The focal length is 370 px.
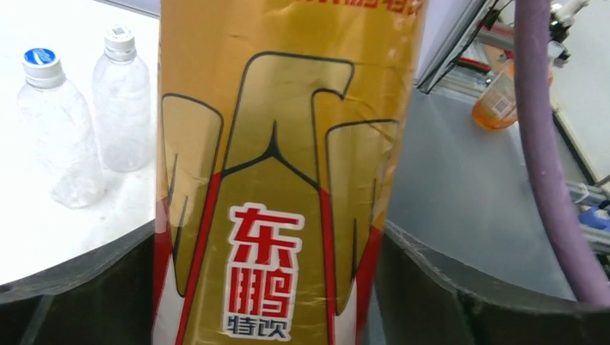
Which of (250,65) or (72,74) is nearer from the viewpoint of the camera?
(250,65)

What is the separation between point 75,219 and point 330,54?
1.575 ft

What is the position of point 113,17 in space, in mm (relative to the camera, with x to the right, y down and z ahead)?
(-381, -309, 723)

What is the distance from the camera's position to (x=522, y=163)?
83.2 centimetres

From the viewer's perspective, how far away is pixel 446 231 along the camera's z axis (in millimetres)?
631

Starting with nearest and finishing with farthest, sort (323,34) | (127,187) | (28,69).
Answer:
(323,34)
(28,69)
(127,187)

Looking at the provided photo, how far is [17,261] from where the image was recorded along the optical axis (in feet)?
1.302

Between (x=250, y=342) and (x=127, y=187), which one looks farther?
(x=127, y=187)

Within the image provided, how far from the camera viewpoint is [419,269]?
94mm

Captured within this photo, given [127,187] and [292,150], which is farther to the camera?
[127,187]

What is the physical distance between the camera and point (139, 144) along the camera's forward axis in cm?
48.9

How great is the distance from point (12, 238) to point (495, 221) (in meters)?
0.734

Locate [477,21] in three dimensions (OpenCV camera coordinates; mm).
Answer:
(359, -313, 794)

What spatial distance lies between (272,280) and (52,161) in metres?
0.401

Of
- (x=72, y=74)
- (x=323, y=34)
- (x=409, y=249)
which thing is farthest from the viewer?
(x=72, y=74)

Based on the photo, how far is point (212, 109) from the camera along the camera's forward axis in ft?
0.261

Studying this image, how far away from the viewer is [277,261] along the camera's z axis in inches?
3.38

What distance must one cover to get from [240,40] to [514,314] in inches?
2.65

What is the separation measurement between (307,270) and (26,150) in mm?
552

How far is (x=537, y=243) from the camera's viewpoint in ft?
2.230

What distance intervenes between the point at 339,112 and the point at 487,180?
0.761 meters

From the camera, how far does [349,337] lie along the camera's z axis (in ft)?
0.320

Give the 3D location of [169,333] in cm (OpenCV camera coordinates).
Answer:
(-3.5, 4.1, 9.3)
